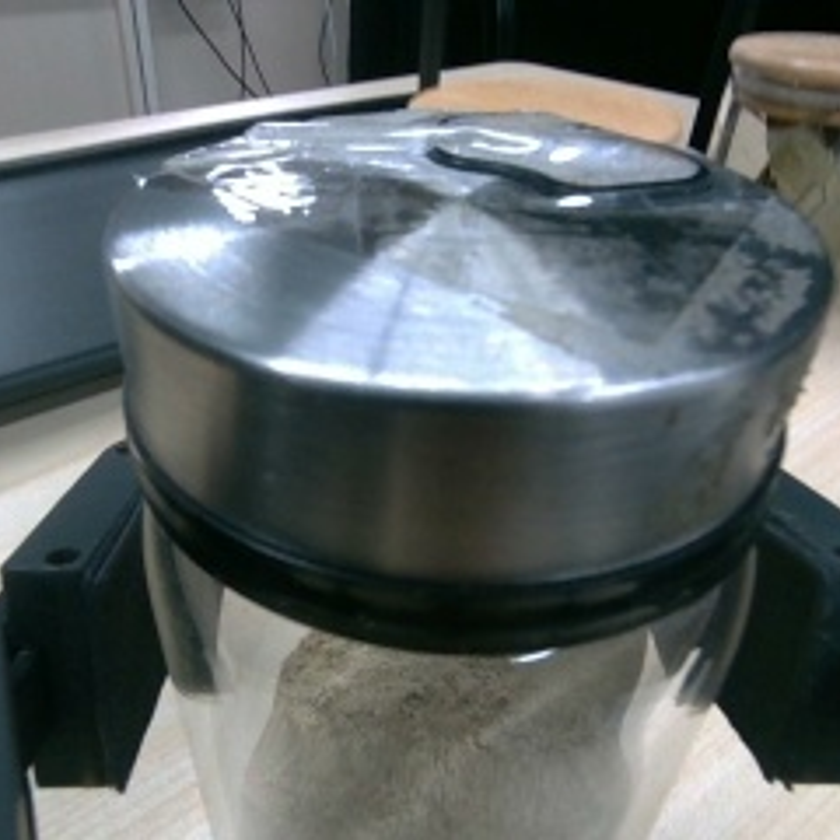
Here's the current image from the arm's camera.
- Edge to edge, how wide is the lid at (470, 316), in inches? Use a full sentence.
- Edge to edge, the lid at (470, 316) spans 1.7 inches.
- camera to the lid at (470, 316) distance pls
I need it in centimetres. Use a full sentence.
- Seen from the camera, the lid at (470, 316) lies at a depth of 4.7 centimetres.
